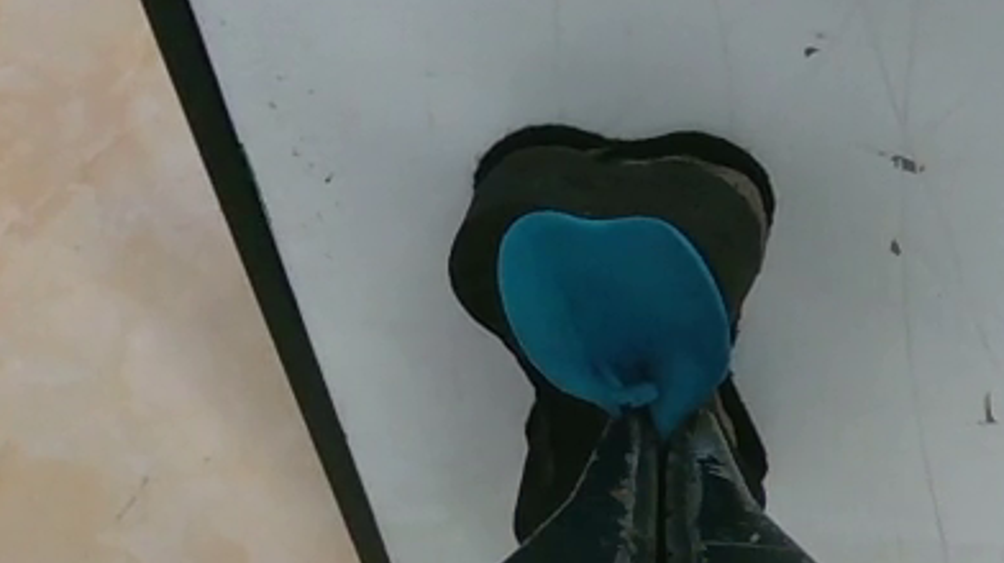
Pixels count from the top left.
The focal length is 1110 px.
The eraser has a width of 0.025 m.
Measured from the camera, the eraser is 0.121 m away.
